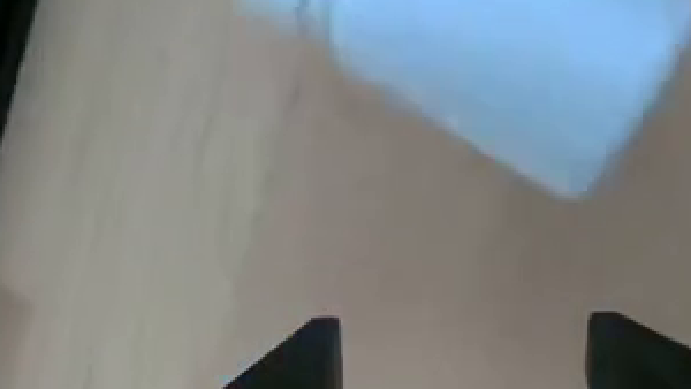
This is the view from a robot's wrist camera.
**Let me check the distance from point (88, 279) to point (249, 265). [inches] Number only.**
1.5

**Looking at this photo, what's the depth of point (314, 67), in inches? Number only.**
6.1

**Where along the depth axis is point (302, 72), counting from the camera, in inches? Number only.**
6.1

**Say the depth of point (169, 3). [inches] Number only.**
6.4

